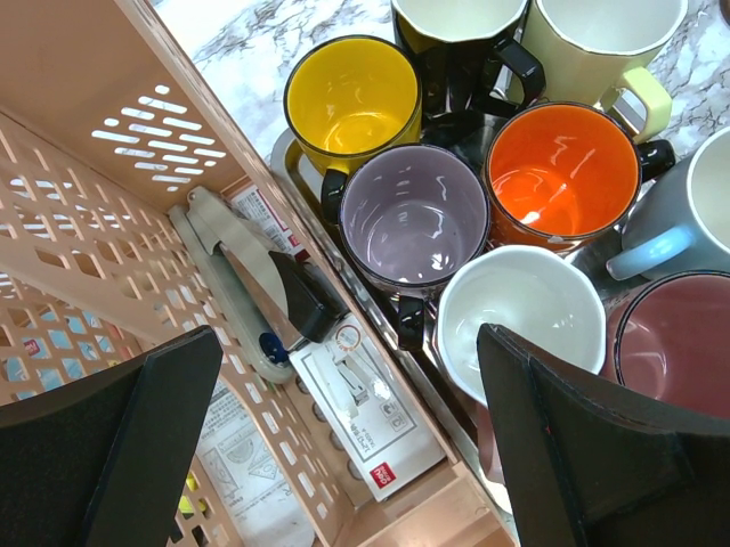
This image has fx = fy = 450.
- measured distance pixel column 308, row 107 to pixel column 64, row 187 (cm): 16.6
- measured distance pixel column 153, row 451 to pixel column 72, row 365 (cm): 20.4
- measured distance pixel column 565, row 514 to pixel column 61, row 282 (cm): 17.1
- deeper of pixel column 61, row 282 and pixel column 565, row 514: pixel column 61, row 282
